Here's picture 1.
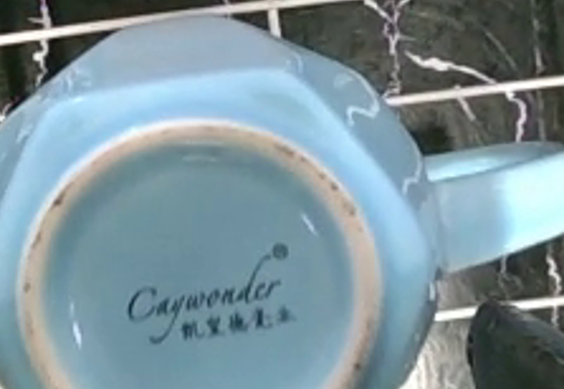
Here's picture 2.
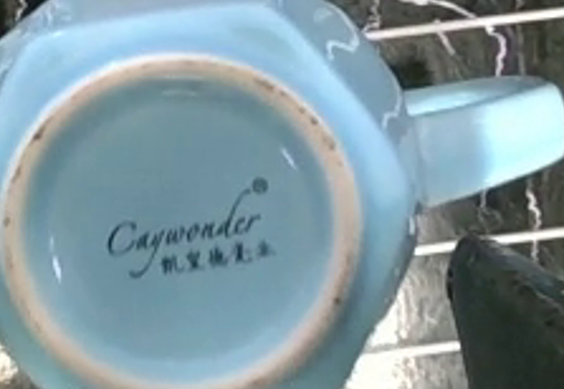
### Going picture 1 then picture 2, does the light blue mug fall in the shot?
no

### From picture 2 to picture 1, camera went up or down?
up

